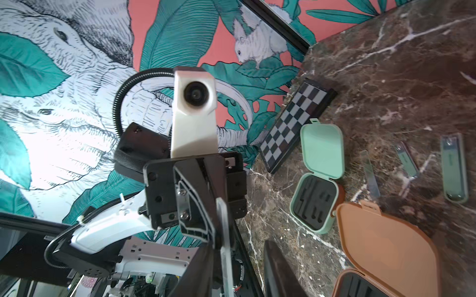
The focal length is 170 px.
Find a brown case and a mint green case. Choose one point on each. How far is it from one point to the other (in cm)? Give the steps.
Brown case: at (390, 252), depth ≈ 20.7 cm
Mint green case: at (321, 136), depth ≈ 34.8 cm
Gap in the image plane ≈ 14.7 cm
Depth gap = 34.8 - 20.7 = 14.1 cm
Straight-line distance = √(gap in the image plane² + depth gap²) = √(14.7² + 14.1²) = 20.4 cm
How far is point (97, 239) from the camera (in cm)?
31.2
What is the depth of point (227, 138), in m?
0.724
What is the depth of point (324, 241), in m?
0.336
